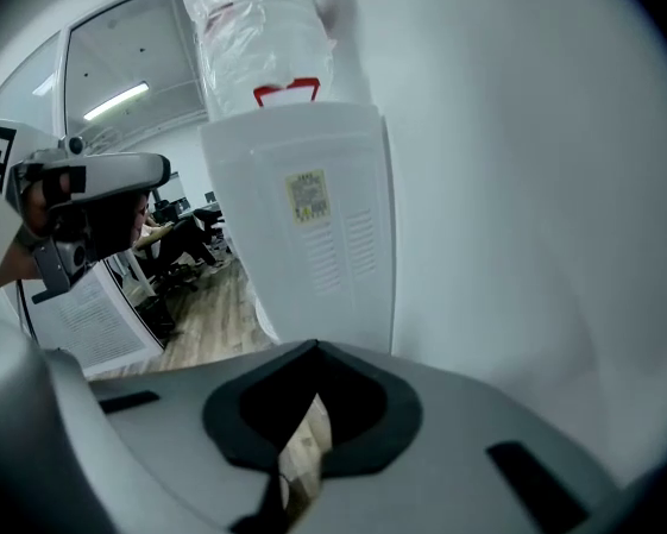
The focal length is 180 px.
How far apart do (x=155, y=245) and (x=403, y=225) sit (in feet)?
6.565

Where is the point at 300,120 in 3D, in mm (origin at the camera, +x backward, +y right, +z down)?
(-191, -41, -192)

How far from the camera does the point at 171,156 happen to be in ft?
8.783

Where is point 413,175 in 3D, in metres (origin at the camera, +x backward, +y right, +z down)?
(-0.254, 0.129, -0.144)

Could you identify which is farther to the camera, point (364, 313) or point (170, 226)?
point (170, 226)

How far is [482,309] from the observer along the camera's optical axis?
232 mm

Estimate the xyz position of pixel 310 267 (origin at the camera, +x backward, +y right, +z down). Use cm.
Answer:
(-28.6, -3.6, 0.0)

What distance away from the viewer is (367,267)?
1.139ft

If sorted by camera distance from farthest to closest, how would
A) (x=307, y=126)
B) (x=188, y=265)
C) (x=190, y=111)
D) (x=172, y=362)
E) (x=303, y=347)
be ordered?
1. (x=190, y=111)
2. (x=188, y=265)
3. (x=172, y=362)
4. (x=307, y=126)
5. (x=303, y=347)

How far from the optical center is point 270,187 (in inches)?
8.25

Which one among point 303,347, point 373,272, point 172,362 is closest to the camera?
point 303,347

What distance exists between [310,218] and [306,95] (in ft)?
0.639

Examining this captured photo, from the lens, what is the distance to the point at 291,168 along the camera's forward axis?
0.212 m

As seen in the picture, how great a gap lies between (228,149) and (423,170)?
0.269m

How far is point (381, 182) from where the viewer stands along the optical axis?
28.7 cm

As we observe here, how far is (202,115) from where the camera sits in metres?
2.606

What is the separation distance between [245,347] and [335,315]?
0.795 metres

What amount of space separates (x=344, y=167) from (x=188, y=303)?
1.803 meters

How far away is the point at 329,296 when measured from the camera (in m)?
0.331

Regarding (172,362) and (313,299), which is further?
(172,362)

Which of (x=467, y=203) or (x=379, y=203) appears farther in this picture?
(x=379, y=203)

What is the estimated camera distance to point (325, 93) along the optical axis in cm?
22.3

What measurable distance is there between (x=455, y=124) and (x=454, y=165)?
5.3 centimetres
